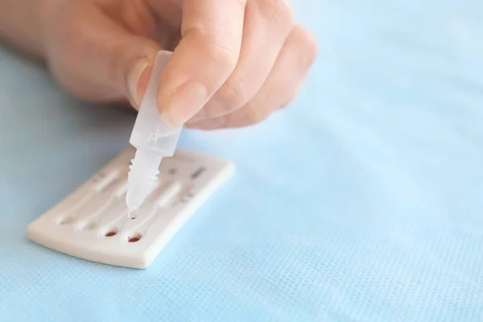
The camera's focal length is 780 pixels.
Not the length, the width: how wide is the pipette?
My estimate is 14 mm.
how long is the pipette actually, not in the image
I'd guess 51 mm.
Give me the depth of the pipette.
The depth is 232 mm.
